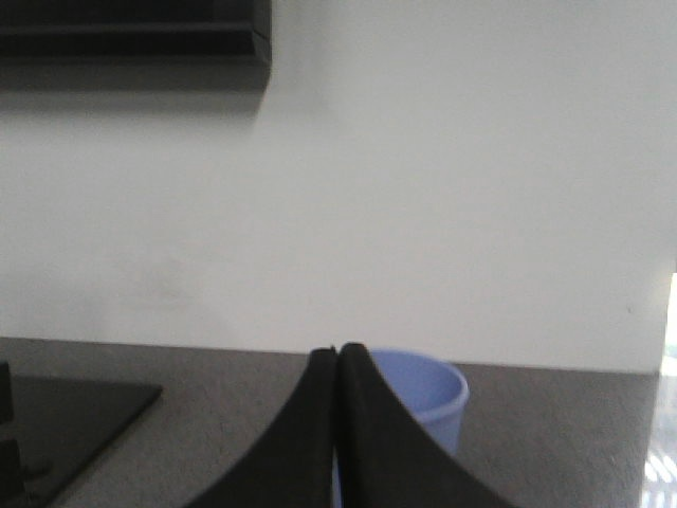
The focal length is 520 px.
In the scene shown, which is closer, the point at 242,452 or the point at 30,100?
the point at 242,452

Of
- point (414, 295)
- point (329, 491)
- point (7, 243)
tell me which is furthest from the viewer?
point (7, 243)

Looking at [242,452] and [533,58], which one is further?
[533,58]

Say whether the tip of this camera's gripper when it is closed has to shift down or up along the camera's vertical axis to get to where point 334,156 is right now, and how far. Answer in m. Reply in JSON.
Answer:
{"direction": "up", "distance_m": 0.120}

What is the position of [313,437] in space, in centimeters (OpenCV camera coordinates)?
(-0.4, 2.9, 7.6)

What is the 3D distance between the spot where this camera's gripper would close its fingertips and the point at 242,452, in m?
0.31

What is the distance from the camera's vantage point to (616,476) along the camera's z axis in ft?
1.18

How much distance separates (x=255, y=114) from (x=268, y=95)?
0.076ft

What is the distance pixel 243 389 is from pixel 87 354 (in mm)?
200

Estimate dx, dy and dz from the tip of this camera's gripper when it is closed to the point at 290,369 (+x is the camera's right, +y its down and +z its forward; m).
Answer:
(-0.053, 0.095, 0.400)

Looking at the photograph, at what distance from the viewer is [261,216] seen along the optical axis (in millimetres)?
543

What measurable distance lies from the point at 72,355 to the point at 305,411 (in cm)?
55.8

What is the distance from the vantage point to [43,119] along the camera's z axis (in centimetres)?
55.7

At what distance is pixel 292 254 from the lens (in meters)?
0.55

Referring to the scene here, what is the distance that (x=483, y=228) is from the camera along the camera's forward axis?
0.51 metres

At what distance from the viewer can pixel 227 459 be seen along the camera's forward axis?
1.242 feet

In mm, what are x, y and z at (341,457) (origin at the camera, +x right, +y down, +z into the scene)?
(0, 38, 93)

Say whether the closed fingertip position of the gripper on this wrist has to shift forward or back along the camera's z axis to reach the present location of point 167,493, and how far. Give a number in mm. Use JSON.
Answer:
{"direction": "forward", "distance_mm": 225}

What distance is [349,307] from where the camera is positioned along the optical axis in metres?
0.55

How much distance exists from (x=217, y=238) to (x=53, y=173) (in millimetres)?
193

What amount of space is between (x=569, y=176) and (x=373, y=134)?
0.621ft

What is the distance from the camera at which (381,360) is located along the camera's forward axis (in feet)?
0.98

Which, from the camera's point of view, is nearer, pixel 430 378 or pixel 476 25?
pixel 430 378

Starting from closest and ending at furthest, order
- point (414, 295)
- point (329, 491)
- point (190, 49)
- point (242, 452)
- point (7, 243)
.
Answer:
point (329, 491) < point (242, 452) < point (190, 49) < point (414, 295) < point (7, 243)

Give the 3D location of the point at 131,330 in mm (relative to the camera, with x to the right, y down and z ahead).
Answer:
(-236, 98, 583)

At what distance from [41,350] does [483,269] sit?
47.8cm

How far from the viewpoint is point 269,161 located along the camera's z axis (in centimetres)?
53.5
